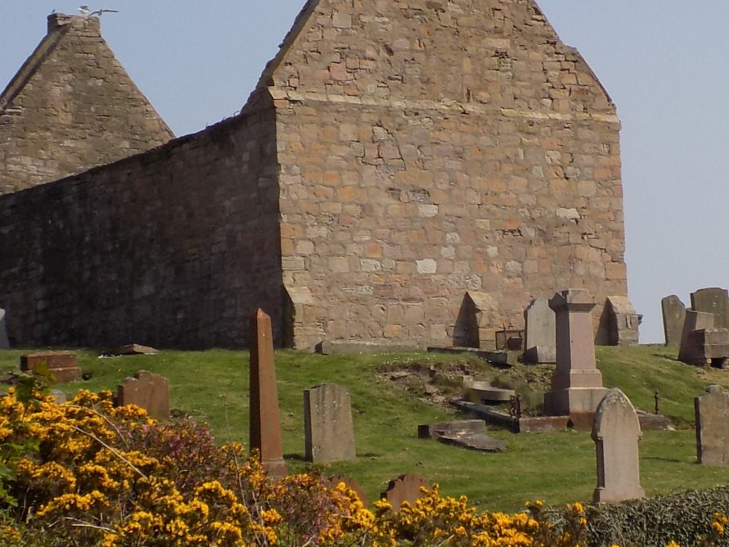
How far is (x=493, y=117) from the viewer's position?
90.4 ft

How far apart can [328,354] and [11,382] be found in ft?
16.2

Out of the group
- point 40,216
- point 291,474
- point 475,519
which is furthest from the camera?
point 40,216

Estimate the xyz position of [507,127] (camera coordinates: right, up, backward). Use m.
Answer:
(2.19, 2.23, -27.64)

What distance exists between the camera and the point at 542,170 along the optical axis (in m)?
27.8

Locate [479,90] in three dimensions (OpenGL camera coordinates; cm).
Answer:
(174, 278, -2755)

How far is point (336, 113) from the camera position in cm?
2647

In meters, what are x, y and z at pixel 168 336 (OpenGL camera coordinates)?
(-2.99, -0.97, -27.92)

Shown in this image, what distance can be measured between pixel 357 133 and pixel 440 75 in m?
1.72

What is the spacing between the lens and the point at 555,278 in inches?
1083

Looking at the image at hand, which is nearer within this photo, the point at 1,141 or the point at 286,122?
the point at 286,122

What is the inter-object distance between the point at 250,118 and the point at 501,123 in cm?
390

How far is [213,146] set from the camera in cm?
2724

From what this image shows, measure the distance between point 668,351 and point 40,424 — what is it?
16690 millimetres

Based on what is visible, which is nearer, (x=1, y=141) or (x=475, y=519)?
(x=475, y=519)

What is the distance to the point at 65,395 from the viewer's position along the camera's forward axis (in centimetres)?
1977

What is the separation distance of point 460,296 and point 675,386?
16.0ft

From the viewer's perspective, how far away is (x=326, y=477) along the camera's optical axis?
1465 centimetres

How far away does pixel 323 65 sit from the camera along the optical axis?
26.5 metres

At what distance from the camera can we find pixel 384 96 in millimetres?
26860

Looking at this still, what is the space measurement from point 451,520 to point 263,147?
1659 cm

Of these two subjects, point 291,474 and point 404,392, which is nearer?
point 291,474

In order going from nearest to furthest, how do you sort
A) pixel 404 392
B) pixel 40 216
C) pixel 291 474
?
1. pixel 291 474
2. pixel 404 392
3. pixel 40 216
